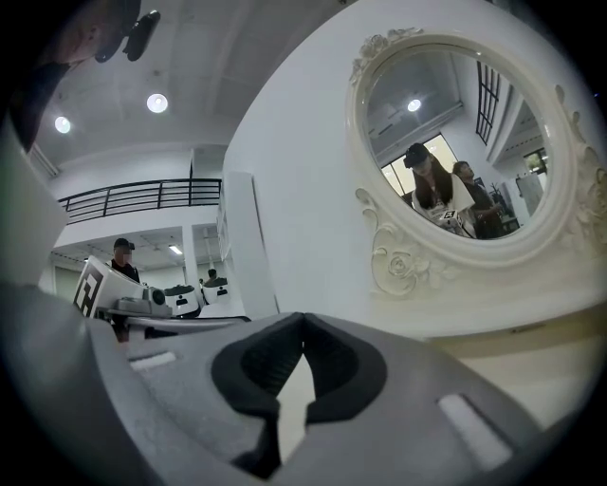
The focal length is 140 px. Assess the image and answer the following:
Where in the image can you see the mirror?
[455, 143]

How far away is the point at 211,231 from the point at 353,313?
3.854 m

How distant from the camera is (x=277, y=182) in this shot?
2.759ft

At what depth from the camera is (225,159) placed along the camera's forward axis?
8.312 feet

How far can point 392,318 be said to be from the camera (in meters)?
0.333

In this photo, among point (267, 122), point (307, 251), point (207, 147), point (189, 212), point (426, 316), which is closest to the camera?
point (426, 316)

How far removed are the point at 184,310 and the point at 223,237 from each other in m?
1.331

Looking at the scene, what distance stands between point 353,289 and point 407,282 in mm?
209

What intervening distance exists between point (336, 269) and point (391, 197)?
327 millimetres

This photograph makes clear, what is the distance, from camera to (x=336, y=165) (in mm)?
477

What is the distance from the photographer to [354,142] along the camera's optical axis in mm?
358

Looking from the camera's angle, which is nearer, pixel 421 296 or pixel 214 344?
pixel 214 344

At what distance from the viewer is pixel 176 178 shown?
8.683 ft

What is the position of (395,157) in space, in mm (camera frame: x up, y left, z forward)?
(229, -243, 312)

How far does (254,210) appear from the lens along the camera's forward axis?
1.130 m

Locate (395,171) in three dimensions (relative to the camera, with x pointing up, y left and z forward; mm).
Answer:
(186, -236, 314)

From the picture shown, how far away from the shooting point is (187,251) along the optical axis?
2430 mm
